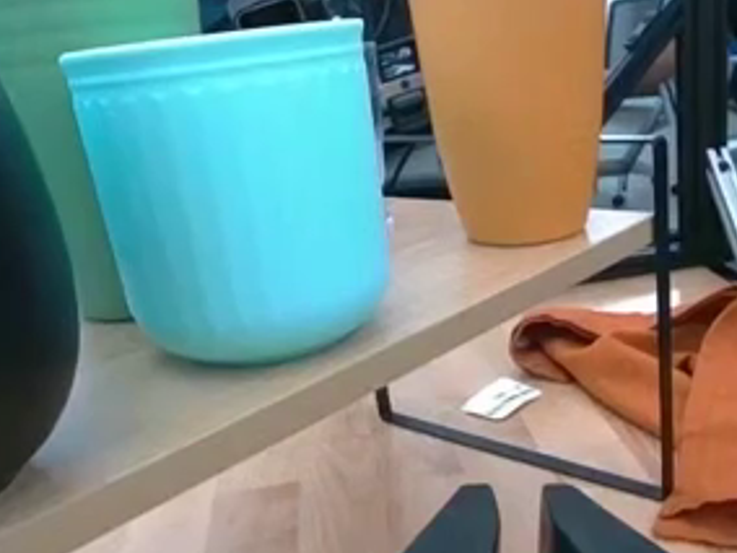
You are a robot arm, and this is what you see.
If the teal cup located at column 224, row 118 and the orange cup located at column 507, row 24 traded places in a tray, with the teal cup located at column 224, row 118 moving to where the orange cup located at column 507, row 24 is, which way in the image would the teal cup located at column 224, row 118 move, right or left? right
Should someone behind the camera, looking the same way, grab the teal cup located at column 224, row 118 with their left or right hand to avoid reaching across their body? left
Placing a thin print of this photo face up on a lightbox and looking down, which side would the orange cup located at column 507, row 24 appear on: left or right? right
